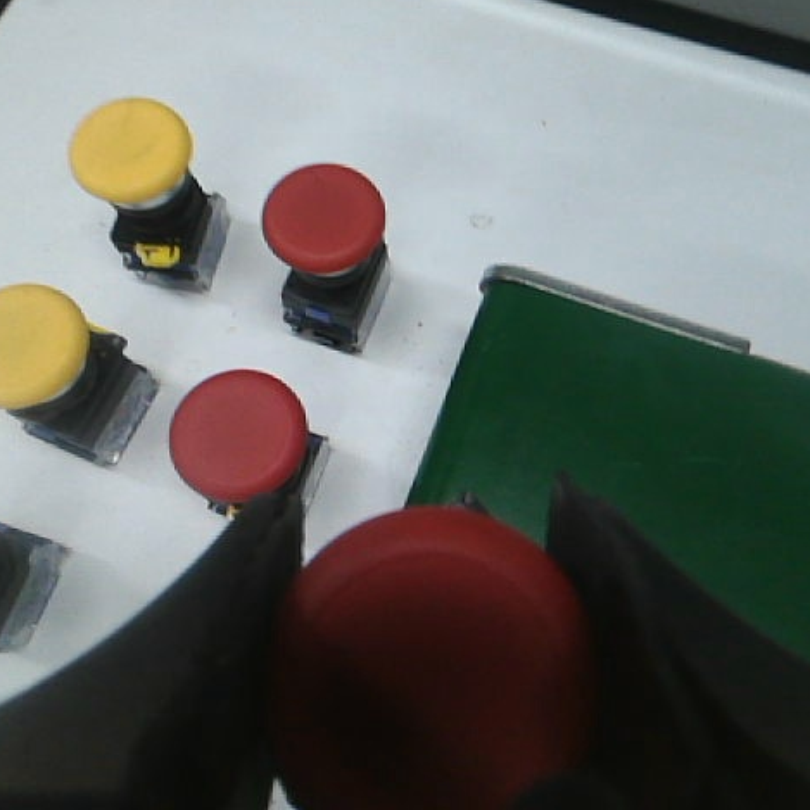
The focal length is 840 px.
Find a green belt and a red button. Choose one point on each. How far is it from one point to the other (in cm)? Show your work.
Green belt: pixel (734, 480), depth ≈ 23.7 cm
Red button: pixel (434, 646), depth ≈ 9.5 cm
Offset across the image ≈ 8.5 cm
Depth offset = 23.7 − 9.5 = 14.2 cm
Straight-line distance = √(offset across the image² + depth offset²) = √(8.5² + 14.2²) = 16.5 cm
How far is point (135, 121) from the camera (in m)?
0.27
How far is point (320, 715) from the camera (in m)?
0.10
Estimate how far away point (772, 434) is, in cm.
24.1
